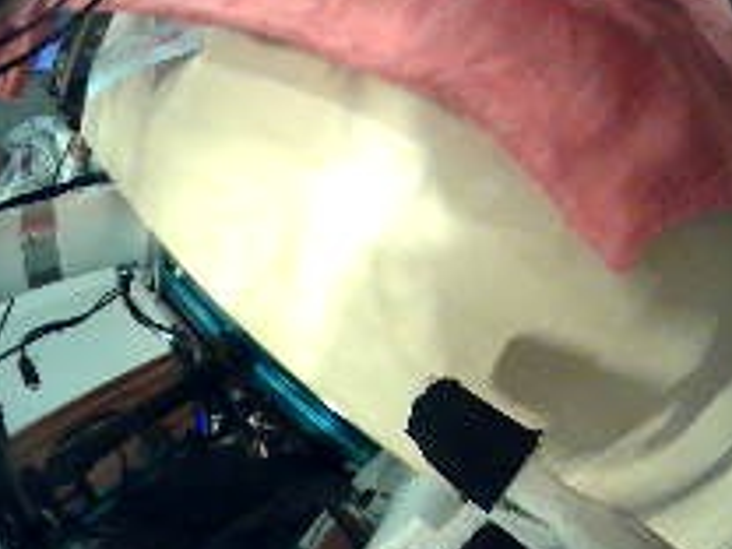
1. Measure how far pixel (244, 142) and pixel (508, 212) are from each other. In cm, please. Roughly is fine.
12
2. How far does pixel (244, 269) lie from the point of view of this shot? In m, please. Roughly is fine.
0.13
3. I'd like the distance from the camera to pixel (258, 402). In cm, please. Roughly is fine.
24
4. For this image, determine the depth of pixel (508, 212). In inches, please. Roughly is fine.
3
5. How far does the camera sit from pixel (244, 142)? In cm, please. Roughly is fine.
12
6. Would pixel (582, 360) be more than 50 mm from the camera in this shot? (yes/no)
yes
